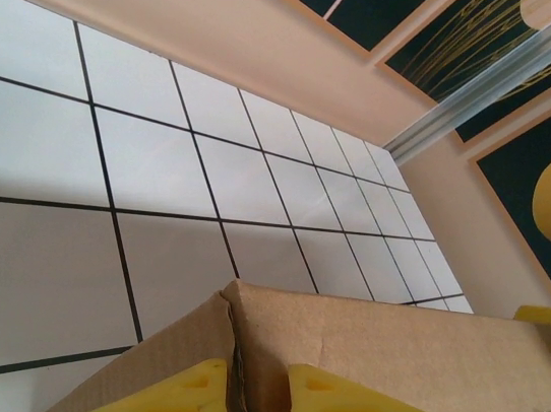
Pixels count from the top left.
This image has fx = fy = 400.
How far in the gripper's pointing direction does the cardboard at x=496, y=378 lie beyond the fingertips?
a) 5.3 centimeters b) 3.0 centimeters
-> a) 5.3 centimeters
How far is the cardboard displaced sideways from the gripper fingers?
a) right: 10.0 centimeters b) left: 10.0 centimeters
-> a) right: 10.0 centimeters
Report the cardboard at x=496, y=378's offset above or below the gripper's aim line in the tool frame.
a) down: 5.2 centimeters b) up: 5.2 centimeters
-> a) down: 5.2 centimeters
